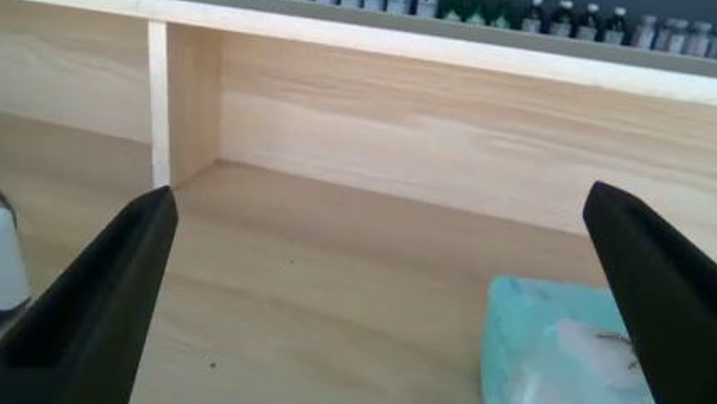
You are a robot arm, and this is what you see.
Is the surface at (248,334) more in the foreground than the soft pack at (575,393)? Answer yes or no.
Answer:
No
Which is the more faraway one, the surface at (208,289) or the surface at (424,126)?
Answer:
As for the surface at (208,289) and the surface at (424,126), the farther away is the surface at (424,126).
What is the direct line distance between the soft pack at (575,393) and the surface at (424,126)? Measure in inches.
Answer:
The estimated distance from the surface at (424,126) to the soft pack at (575,393) is 12.5 inches.
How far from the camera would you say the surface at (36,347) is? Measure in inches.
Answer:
From the lens, the surface at (36,347) is about 3.1 inches away.
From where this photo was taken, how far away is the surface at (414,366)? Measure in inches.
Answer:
The distance between the lens and the surface at (414,366) is 13.4 inches.
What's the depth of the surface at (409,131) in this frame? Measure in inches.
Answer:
The depth of the surface at (409,131) is 20.4 inches.
